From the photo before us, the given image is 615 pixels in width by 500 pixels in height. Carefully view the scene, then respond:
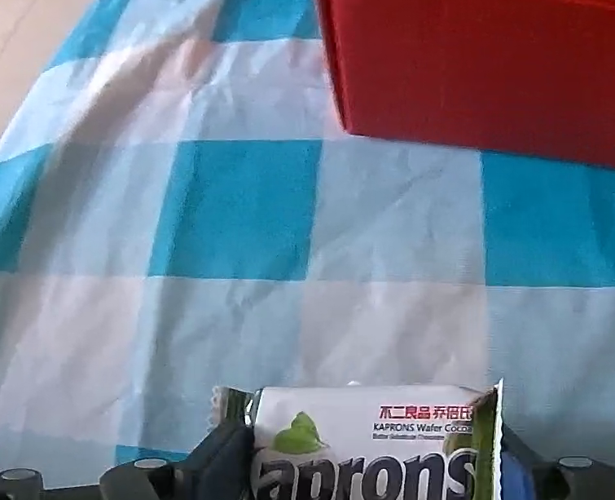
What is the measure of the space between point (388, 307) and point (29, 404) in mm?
123

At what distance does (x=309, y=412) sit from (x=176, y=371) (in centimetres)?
6.5

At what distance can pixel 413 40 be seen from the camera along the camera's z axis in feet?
0.561

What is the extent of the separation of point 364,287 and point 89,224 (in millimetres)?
105

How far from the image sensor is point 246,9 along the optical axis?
0.265 metres

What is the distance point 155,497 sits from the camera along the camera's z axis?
89mm

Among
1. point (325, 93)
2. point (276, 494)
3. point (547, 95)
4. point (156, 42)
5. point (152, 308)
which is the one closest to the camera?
point (276, 494)

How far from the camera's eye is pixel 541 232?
187 millimetres

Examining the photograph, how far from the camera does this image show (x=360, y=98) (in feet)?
0.650

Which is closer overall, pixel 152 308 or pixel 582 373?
pixel 582 373

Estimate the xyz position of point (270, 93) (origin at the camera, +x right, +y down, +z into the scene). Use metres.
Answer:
(-0.015, -0.061, 0.233)

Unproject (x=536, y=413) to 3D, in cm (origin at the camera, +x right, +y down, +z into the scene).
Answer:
(6.4, 4.6, 16.0)

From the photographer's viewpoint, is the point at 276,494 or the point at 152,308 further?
the point at 152,308

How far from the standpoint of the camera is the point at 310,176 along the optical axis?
0.211 m

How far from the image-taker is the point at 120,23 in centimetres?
27.7

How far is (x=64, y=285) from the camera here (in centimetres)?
20.5

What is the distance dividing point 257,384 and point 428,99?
0.104 metres

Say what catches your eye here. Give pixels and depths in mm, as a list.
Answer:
- blue-and-white checked cloth (239, 234): 204 mm
- red cardboard box (613, 87): 163 mm
